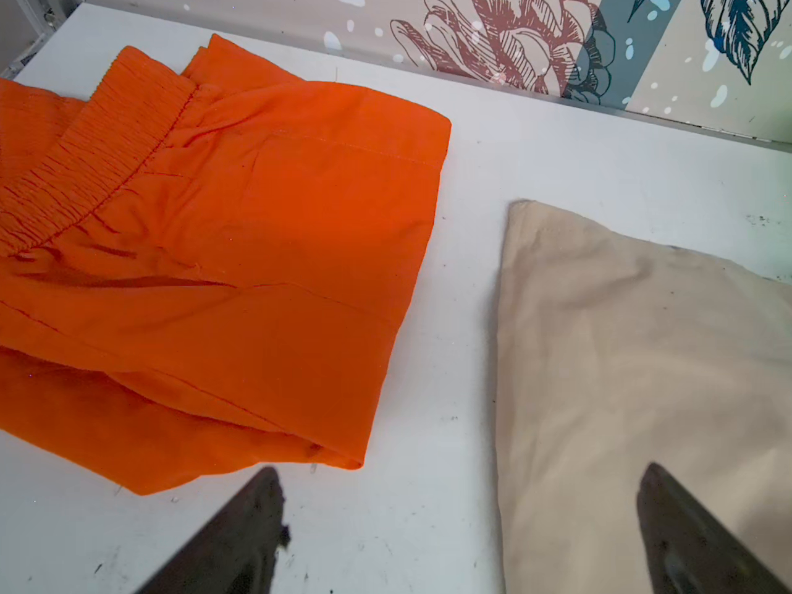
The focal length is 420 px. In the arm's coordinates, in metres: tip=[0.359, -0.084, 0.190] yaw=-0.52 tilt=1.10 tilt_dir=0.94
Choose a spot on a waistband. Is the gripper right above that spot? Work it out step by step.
Waistband: at (120, 128)
Going straight down, the gripper lands at: (383, 532)
Offset right in the image ≈ -0.206 m
Offset up in the image ≈ 0.217 m
Image right, in the arm's axes = (cos(yaw), sin(yaw)) = (cos(-0.52), sin(-0.52)) = (0.868, -0.497)
Image up, in the arm's axes = (-sin(yaw), cos(yaw)) = (0.497, 0.868)
Move = offset right · image right + offset up · image up = -0.206 · (0.868, -0.497) + 0.217 · (0.497, 0.868) = (-0.071, 0.291) m
New position = tip + move = (0.359, -0.084) + (-0.071, 0.291) = (0.288, 0.207) m
Distance to move = √((-0.071)² + 0.291²) = 0.300 m
Lined up (within 0.02 m)? 0.300 ≥ 0.02, so no
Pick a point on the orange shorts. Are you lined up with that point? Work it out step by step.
Orange shorts: at (173, 245)
Going straight down, the gripper lands at: (383, 532)
Offset right in the image ≈ -0.154 m
Offset up in the image ≈ 0.148 m
Image right, in the arm's axes = (cos(yaw), sin(yaw)) = (cos(-0.52), sin(-0.52)) = (0.868, -0.497)
Image up, in the arm's axes = (-sin(yaw), cos(yaw)) = (0.497, 0.868)
Move = offset right · image right + offset up · image up = -0.154 · (0.868, -0.497) + 0.148 · (0.497, 0.868) = (-0.060, 0.205) m
New position = tip + move = (0.359, -0.084) + (-0.060, 0.205) = (0.299, 0.121) m
Distance to move = √((-0.060)² + 0.205²) = 0.214 m
Lined up (within 0.02 m)? 0.214 ≥ 0.02, so no
